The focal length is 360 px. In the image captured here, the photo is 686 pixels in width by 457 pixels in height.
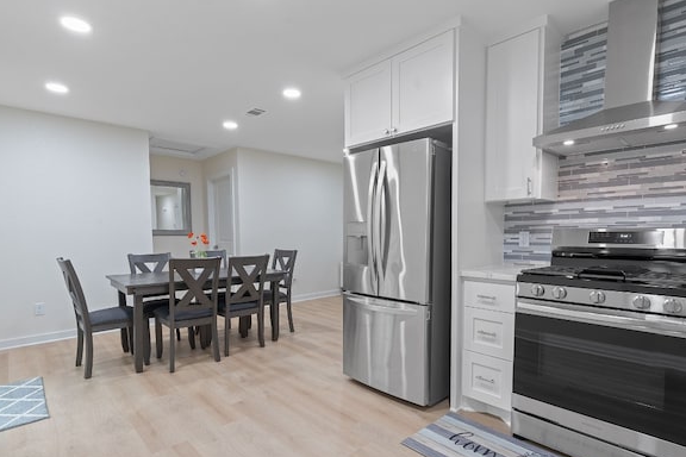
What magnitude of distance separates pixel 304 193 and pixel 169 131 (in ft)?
7.80

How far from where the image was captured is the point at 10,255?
3836 millimetres

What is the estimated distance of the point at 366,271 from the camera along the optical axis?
8.78 ft

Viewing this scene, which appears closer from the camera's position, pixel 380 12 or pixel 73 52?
pixel 380 12

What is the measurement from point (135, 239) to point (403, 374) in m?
3.78

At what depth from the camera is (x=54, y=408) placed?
248cm

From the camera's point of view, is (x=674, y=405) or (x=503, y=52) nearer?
(x=674, y=405)

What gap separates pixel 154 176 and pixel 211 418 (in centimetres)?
483

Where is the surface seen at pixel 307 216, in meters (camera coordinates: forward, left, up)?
(6.46, 0.62, 0.22)

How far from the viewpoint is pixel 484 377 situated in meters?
2.29

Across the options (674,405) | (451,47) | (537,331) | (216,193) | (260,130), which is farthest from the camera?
(216,193)

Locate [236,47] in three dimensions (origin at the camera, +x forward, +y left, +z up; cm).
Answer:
(262, 77, 131)

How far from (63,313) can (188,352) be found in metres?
1.68

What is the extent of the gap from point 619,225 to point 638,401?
107 centimetres

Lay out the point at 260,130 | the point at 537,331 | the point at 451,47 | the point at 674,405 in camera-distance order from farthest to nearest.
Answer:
the point at 260,130 > the point at 451,47 > the point at 537,331 > the point at 674,405

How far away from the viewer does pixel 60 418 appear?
236 centimetres

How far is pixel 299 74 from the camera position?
3.08 m

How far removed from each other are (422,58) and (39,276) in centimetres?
446

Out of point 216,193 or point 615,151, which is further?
point 216,193

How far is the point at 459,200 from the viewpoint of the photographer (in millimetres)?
2355

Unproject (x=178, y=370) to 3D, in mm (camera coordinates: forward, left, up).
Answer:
(3151, 1429, -1237)

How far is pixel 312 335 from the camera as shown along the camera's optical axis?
4.20 metres

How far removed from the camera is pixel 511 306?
2.16 m
